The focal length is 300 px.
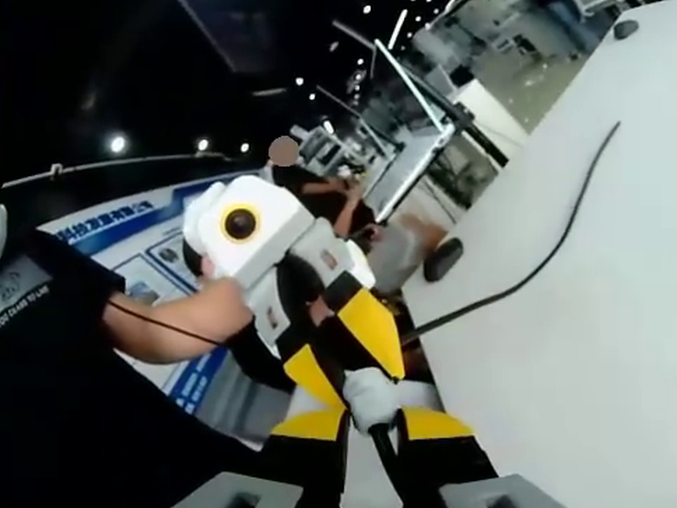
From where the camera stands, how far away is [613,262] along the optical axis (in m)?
0.208

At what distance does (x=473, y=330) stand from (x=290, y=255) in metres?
0.279

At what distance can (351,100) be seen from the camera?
471.2 cm

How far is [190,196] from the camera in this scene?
2598 millimetres

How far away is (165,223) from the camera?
2050 mm

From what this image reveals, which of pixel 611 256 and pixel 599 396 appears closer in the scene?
pixel 599 396

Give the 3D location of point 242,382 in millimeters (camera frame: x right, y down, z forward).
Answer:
(-534, 693, 1448)

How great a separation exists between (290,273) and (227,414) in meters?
1.366

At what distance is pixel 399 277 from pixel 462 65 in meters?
4.344

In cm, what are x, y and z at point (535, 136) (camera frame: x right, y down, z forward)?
(42.5, -26.7, 50.9)

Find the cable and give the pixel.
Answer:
(386,455)

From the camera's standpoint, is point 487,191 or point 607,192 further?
point 487,191

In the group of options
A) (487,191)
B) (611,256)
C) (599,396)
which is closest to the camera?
(599,396)

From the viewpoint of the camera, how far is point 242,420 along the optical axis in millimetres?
1247

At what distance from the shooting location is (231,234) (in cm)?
19.0

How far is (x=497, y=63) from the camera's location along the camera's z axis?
3.386 meters

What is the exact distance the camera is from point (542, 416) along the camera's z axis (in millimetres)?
191

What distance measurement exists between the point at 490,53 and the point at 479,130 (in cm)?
430.1
